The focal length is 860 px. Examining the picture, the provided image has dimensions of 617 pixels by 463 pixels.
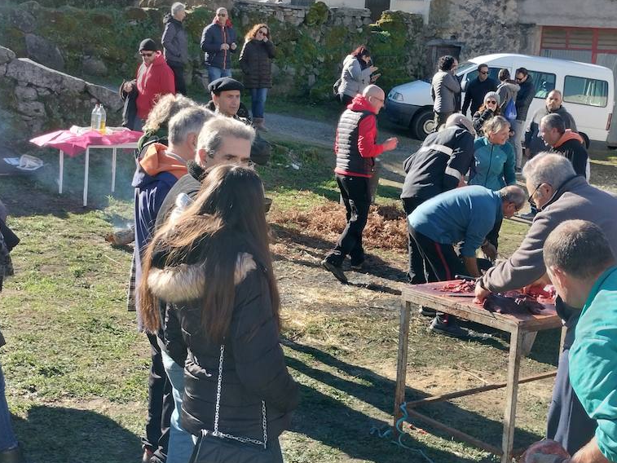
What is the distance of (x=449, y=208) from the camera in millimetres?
6902

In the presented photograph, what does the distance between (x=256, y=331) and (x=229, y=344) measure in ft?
0.38

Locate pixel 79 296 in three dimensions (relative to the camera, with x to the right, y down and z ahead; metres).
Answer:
(-1.94, 0.55, 7.29)

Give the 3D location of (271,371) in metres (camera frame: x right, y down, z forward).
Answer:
(-0.13, 0.48, 2.96)

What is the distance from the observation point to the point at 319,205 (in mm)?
11166

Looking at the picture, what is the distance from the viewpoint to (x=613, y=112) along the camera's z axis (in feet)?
67.3

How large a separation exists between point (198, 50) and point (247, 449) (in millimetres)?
16034

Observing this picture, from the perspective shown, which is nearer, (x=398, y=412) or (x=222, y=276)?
(x=222, y=276)

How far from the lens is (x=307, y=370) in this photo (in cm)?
630

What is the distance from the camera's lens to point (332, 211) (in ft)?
35.1

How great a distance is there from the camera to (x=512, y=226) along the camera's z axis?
1141cm

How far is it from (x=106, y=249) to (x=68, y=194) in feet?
7.22

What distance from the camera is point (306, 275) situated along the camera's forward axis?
8.65 metres

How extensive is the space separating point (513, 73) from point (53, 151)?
1003 cm

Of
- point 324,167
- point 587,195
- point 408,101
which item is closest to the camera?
point 587,195

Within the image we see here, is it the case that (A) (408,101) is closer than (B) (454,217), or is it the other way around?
(B) (454,217)

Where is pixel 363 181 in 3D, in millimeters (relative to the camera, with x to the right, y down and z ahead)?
(549, -493, 8509)

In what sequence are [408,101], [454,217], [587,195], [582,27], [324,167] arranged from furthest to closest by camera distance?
[582,27], [408,101], [324,167], [454,217], [587,195]

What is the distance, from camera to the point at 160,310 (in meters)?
3.28

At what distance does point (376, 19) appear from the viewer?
26.4m

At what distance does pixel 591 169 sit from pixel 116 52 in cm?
989

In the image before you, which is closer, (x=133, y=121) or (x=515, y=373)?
(x=515, y=373)

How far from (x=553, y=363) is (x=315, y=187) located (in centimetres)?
608
